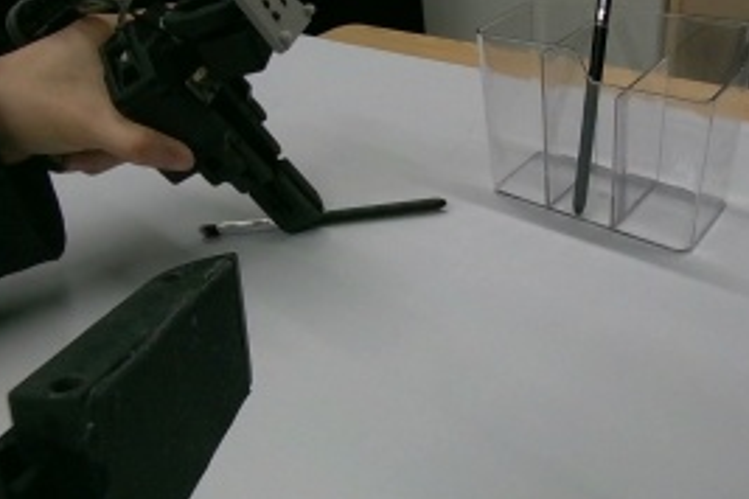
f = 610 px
Operator: What does the organizer located at 663,102 measure across?
Robot: Somewhere near 13.1 cm.
